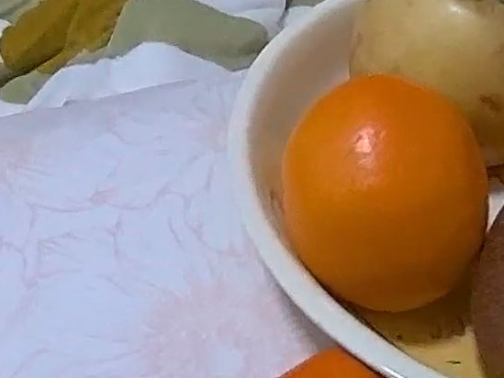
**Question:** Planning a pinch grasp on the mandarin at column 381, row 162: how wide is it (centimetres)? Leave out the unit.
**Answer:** 5.0

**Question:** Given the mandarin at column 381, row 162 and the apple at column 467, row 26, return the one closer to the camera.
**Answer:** mandarin

